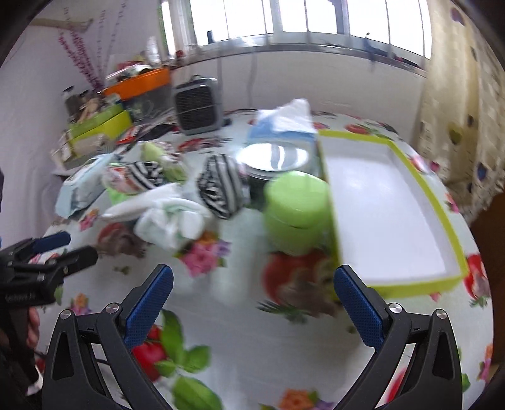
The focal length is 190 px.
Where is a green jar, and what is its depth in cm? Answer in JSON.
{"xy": [297, 212], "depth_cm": 13.7}
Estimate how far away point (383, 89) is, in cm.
43.2
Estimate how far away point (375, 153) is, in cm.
29.8
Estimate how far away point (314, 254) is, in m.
0.174
